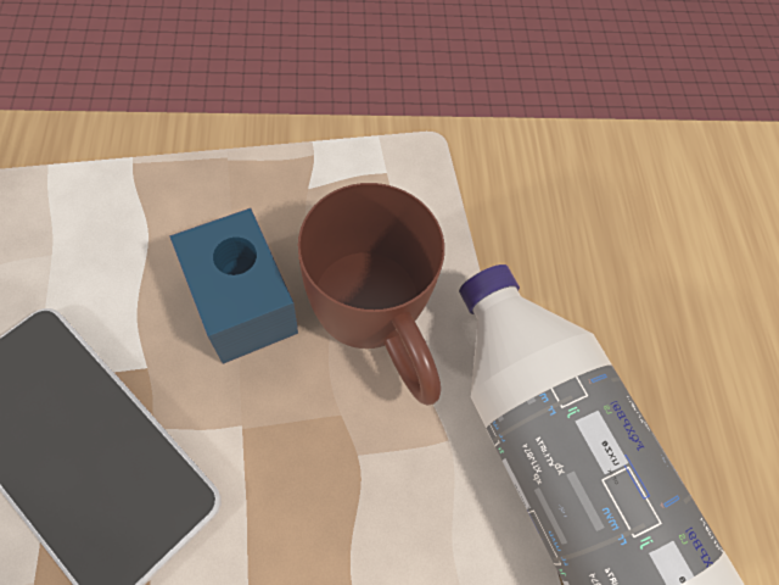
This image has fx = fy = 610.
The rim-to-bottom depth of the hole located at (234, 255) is 2.5 centimeters.
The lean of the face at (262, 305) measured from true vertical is 89 degrees.
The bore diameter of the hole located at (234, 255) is 2.2 centimeters.
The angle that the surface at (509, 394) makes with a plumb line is 41 degrees.
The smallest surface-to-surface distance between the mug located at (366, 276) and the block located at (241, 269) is 0.8 centimeters.
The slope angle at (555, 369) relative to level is 9 degrees.
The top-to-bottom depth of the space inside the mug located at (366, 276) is 6.4 centimeters.
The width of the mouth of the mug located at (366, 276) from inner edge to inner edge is 7.0 centimeters.
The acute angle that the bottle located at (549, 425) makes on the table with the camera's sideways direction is 66 degrees.
